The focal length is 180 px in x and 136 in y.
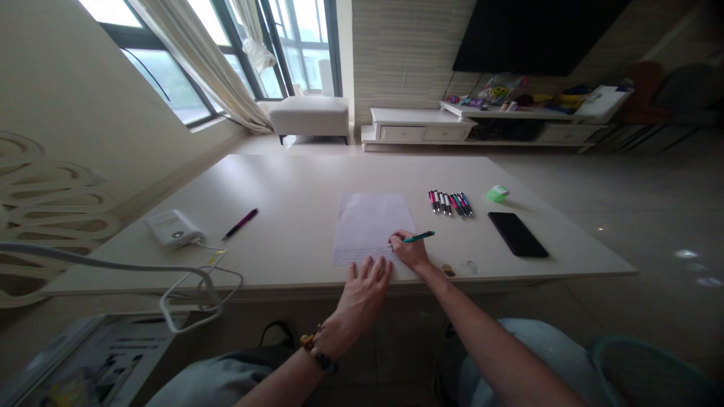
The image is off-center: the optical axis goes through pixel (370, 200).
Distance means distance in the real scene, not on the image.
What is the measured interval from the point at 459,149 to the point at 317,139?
1.560 metres

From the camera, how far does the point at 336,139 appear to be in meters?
1.809

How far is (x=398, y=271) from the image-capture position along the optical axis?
377 millimetres

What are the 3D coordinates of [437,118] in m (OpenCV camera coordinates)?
(0.598, -0.976, 1.606)

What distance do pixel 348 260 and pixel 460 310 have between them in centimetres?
22.8

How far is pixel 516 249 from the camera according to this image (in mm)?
435

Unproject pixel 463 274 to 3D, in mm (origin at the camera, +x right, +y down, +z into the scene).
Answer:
(195, 209, 377)

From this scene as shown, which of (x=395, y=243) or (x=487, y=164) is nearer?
(x=395, y=243)

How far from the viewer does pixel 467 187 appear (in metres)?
1.038

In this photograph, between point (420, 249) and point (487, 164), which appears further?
point (487, 164)

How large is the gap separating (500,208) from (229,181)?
205.9 cm

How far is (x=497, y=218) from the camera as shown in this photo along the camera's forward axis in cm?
51.4

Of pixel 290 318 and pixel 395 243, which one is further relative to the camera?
pixel 290 318

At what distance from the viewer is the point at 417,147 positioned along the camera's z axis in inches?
78.99

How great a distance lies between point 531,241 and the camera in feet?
1.488

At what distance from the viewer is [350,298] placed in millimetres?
298

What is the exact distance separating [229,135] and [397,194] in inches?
77.22

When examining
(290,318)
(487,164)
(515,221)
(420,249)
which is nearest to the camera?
(420,249)

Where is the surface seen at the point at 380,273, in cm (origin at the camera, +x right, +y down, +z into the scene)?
(1.9, 19.0, 34.9)

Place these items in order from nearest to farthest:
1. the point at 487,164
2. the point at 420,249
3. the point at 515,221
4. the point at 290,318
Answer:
the point at 420,249 → the point at 515,221 → the point at 290,318 → the point at 487,164

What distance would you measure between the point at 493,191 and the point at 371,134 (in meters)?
1.403

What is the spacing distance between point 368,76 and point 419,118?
0.656 meters

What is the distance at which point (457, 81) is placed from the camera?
1616 millimetres
